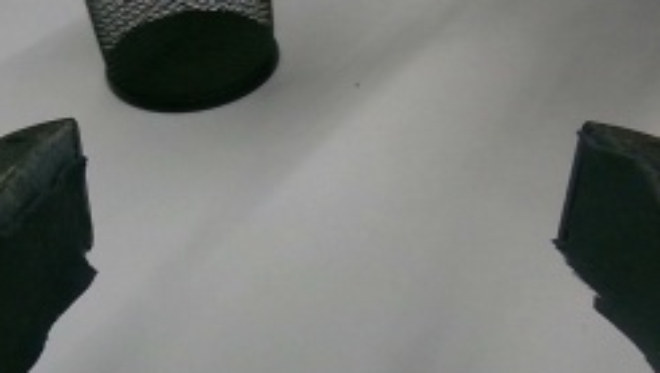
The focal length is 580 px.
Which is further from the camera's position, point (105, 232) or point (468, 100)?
point (468, 100)

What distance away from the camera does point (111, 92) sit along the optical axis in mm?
260

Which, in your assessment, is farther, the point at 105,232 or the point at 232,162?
the point at 232,162

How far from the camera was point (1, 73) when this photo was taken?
0.901 ft

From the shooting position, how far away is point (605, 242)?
0.091 metres

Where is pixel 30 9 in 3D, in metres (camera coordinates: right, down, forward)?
(-0.177, -0.105, 0.326)

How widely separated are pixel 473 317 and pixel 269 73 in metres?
0.146

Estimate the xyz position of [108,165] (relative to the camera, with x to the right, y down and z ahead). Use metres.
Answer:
(-0.088, -0.009, 0.223)

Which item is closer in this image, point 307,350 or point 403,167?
point 307,350

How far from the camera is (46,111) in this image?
251 mm

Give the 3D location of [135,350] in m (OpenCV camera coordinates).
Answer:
(-0.056, 0.047, 0.165)

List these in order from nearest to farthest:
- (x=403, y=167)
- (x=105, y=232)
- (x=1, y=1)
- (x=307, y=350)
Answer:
(x=307, y=350) < (x=105, y=232) < (x=403, y=167) < (x=1, y=1)

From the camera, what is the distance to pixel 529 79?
0.259 metres

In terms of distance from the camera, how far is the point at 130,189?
0.214 meters

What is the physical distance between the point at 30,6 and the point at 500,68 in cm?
26.6

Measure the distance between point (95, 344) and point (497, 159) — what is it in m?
0.153

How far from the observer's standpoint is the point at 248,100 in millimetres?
253

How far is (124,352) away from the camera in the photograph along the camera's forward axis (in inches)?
6.47

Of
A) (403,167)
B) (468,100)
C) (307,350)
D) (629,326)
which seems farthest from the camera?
(468,100)

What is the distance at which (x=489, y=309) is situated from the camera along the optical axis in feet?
0.574

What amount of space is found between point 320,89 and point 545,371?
147mm

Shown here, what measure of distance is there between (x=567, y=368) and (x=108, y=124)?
19.3 centimetres

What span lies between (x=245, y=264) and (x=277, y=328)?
26 millimetres
